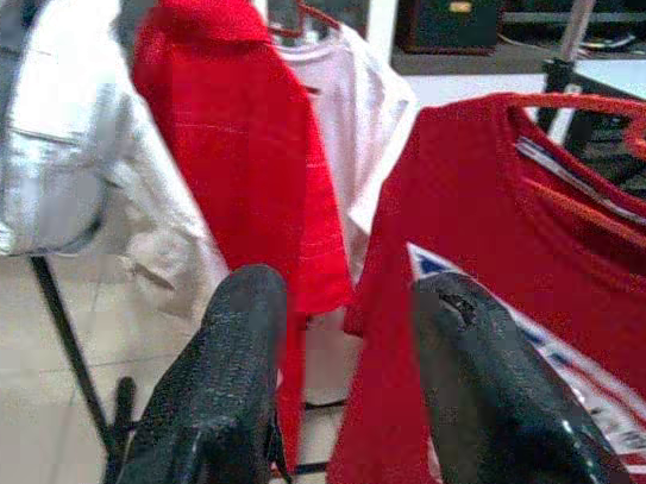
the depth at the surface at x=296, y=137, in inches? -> 18.6
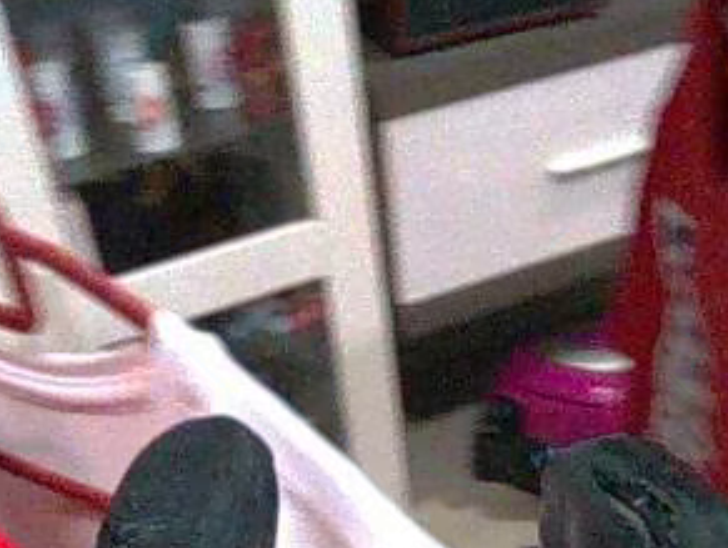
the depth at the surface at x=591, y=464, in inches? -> 3.3
